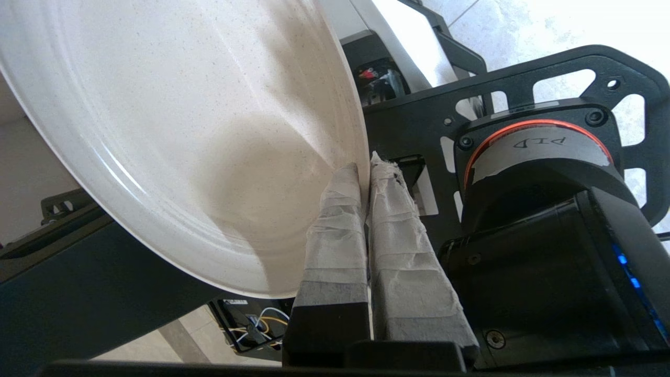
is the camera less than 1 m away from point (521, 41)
Yep

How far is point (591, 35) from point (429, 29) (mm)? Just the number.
381

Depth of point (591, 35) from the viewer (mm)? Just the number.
697

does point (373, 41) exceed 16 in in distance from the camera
Yep

